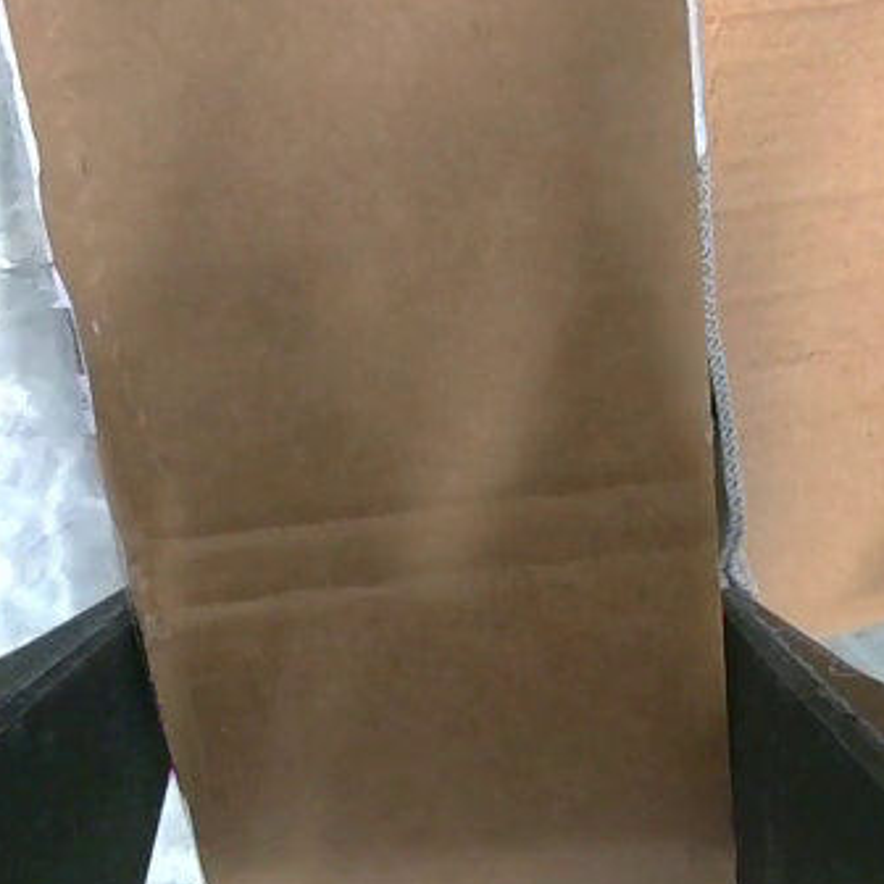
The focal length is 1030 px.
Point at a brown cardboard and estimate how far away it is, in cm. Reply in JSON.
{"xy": [364, 122], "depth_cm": 10.5}
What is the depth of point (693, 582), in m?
0.121
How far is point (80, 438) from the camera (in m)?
0.180
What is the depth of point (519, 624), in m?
0.122
